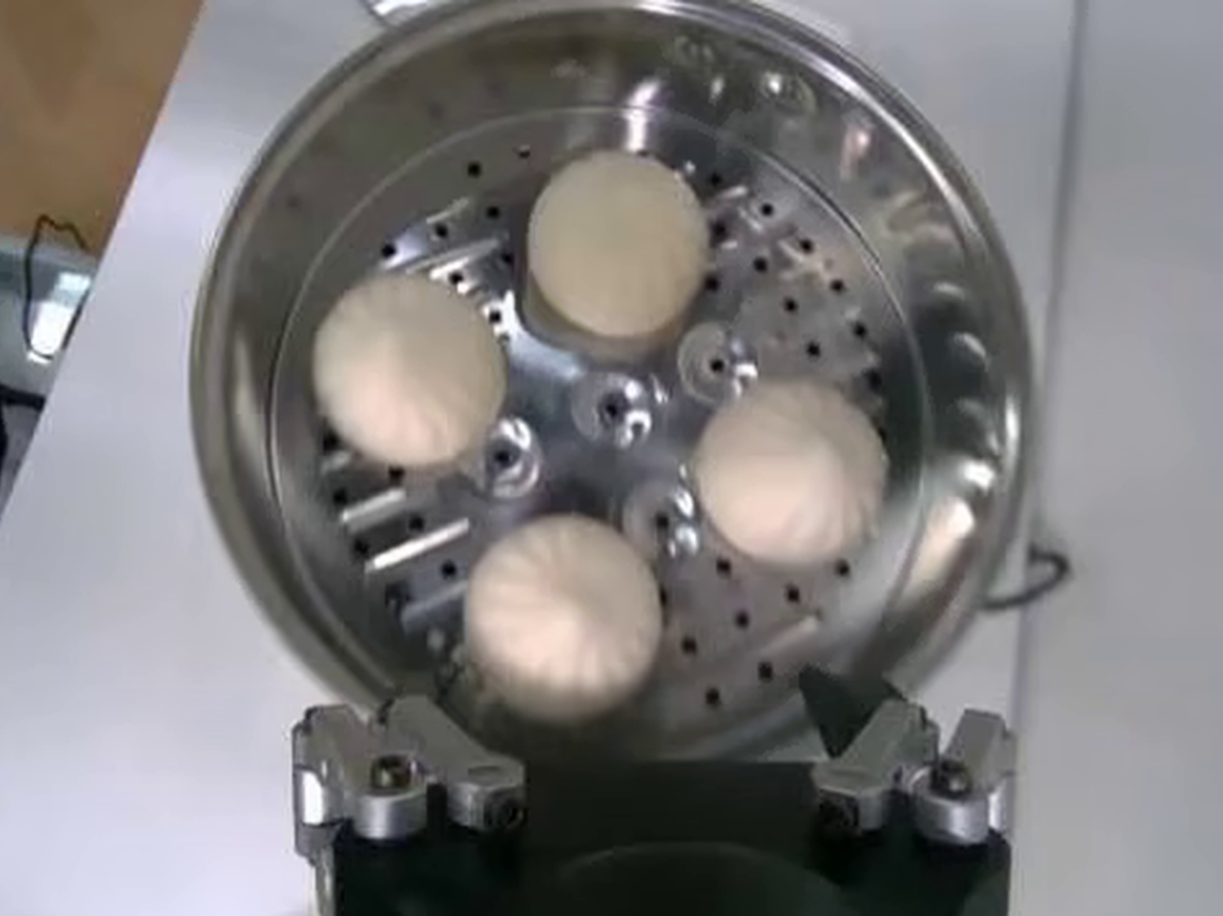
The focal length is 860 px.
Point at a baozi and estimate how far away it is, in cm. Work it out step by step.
Location: (616, 239)
Opposite edges: (617, 151), (617, 340)
Apparent size = 340 − 151 = 189 px
True size ≈ 7.5 cm
Distance = focal length × true size ÷ apparent size = 860 × 7.5 ÷ 189 = 34.1 cm
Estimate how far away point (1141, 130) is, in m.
0.588
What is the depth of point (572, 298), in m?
0.353
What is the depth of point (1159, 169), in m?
0.584
